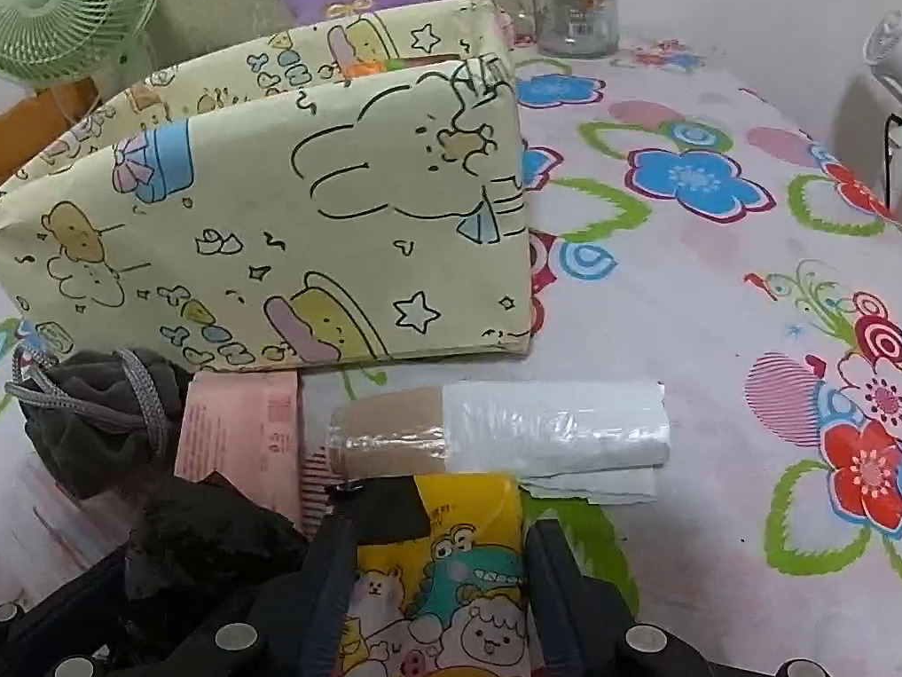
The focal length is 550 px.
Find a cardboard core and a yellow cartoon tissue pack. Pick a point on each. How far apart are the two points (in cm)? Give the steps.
Cardboard core: at (393, 432), depth: about 14.9 cm
Yellow cartoon tissue pack: at (436, 642), depth: about 10.1 cm
Offset across the image: about 4.1 cm
Depth offset = 14.9 - 10.1 = 4.8 cm
Distance = sqrt(offset across the image^2 + depth offset^2) = sqrt(4.1^2 + 4.8^2) = 6.3 cm
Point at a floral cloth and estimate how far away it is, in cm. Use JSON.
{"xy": [844, 323], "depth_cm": 17.1}
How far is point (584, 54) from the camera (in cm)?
41.7
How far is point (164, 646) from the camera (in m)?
0.10
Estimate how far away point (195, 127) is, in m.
0.12
